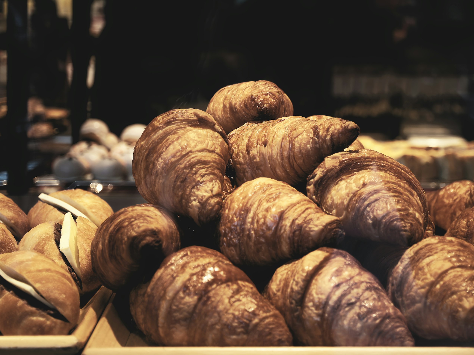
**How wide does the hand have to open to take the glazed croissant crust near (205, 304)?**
about 7.6 cm

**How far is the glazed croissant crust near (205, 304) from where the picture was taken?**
about 54.2 cm

